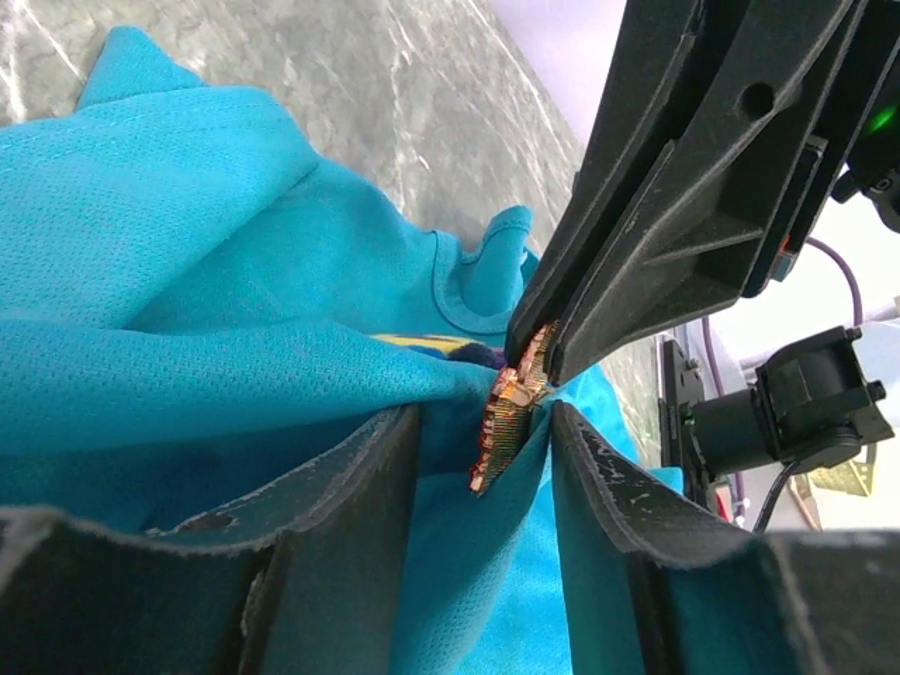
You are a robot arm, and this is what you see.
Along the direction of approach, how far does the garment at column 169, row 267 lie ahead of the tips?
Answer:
Estimated 3.3 cm.
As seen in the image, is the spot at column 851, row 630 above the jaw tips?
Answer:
No.
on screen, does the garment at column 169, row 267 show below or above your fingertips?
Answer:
In the photo, the garment at column 169, row 267 is above the fingertips.
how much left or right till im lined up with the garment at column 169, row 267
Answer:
Should be 8.3 cm left.
